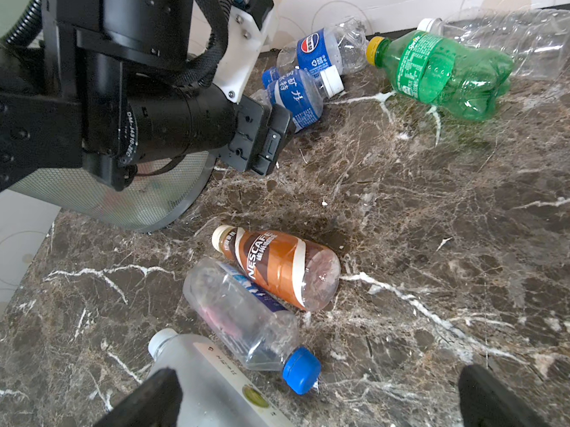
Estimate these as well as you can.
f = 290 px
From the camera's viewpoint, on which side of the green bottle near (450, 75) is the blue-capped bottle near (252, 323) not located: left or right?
Right.
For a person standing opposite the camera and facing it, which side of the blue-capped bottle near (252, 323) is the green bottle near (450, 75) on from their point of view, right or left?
Left.
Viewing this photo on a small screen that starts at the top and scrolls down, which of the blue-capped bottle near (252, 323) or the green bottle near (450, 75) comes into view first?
The green bottle.
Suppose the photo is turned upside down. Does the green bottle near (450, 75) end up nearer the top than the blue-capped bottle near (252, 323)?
No.
